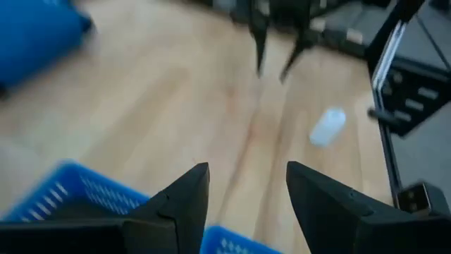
Please tell me how long the white bottle at column 329, row 126 is. I need it in millimeters. Digits only.
Answer: 68
Determine the physical width of the white bottle at column 329, row 126. I need it in millimeters. Digits only.
Answer: 35
Camera distance of the white bottle at column 329, row 126? I need it in millimeters. Digits only.
Answer: 334
